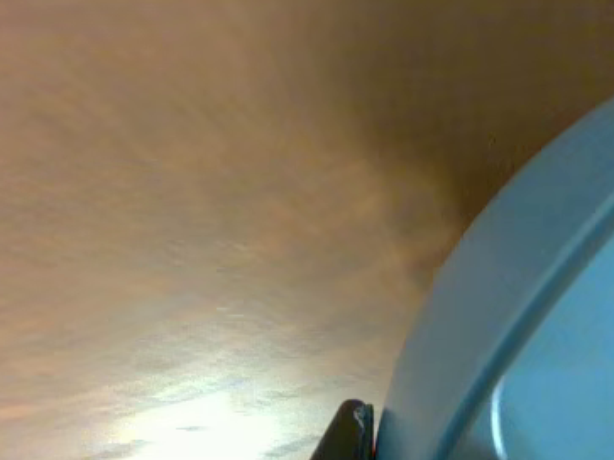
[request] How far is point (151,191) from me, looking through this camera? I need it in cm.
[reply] 17.3
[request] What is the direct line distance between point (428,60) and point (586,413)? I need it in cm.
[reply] 10.7
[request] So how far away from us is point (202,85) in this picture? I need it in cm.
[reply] 16.8
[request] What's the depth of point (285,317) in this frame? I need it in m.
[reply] 0.173
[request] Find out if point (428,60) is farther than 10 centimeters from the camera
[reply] yes
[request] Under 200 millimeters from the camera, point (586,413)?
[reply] yes
